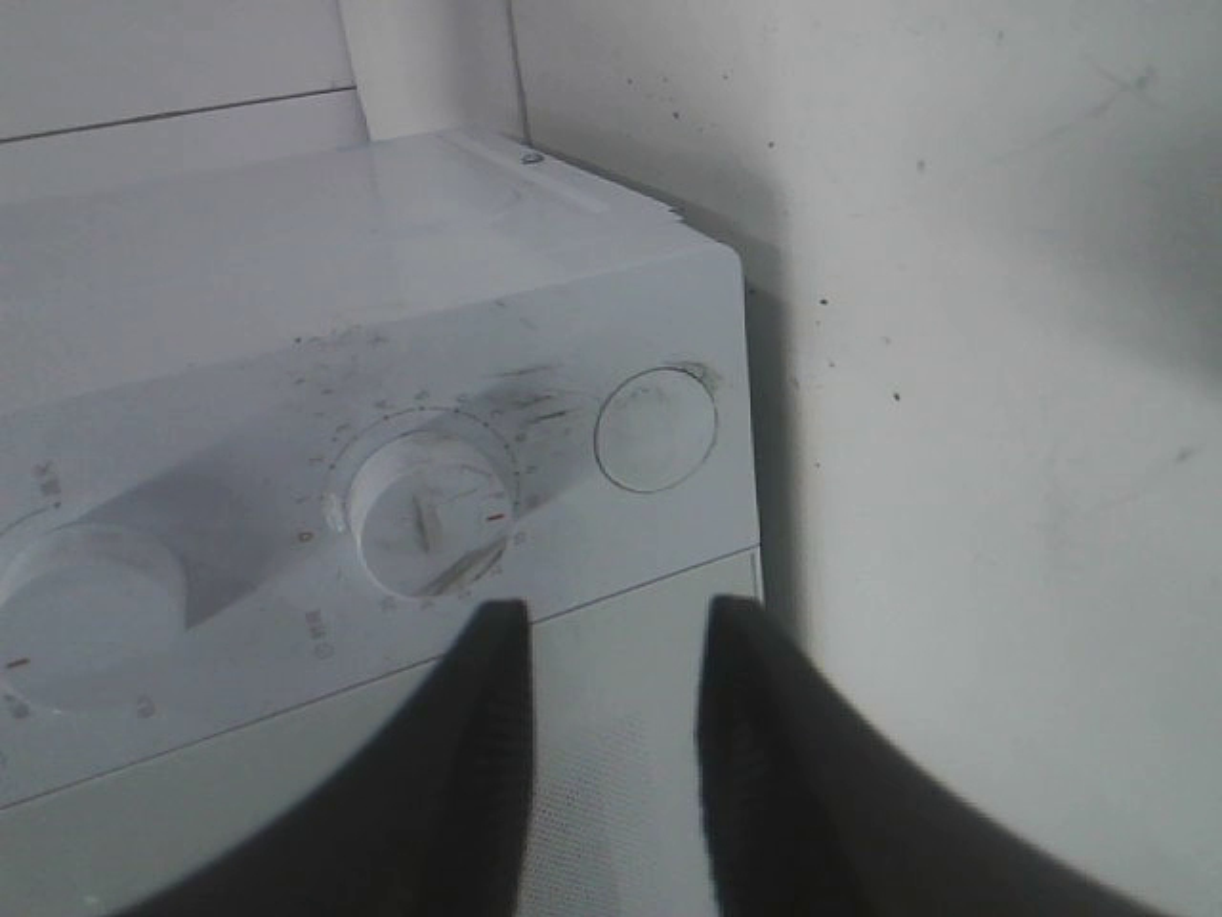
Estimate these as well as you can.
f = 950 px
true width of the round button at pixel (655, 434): 3.5 cm
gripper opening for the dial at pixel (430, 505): 3.5 cm
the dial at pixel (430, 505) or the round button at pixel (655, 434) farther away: The round button
